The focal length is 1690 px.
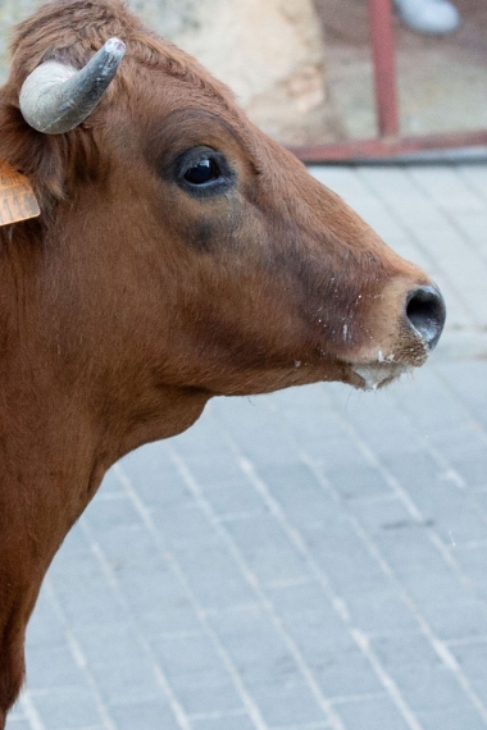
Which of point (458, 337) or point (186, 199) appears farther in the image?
point (458, 337)

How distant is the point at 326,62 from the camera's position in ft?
26.4

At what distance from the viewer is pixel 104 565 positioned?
16.7ft

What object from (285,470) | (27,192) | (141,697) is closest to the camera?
(27,192)

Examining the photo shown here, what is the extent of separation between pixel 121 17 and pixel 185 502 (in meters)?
2.73

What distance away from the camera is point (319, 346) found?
9.60 feet

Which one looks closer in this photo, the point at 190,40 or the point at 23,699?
the point at 23,699

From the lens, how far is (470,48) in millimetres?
8171

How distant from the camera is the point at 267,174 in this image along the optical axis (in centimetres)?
288

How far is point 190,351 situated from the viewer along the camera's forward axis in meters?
2.90

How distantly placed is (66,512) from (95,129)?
2.21 ft

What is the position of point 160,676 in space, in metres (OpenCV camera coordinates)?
(-0.22, 0.83, 4.57)

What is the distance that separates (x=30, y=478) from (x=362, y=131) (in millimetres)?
5093

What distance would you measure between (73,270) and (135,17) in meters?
0.52

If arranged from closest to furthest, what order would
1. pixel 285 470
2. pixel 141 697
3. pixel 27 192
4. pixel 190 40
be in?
pixel 27 192
pixel 141 697
pixel 285 470
pixel 190 40

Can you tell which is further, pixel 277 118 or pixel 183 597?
pixel 277 118

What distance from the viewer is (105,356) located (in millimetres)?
2842

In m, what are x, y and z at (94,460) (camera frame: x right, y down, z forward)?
(-0.26, 0.17, 2.96)

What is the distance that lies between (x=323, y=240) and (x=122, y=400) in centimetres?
44

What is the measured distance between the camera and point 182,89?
283 centimetres

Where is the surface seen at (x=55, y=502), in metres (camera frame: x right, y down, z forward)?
(-0.32, 0.23, 2.89)

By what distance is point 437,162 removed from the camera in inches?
297

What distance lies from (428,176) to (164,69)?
4667mm
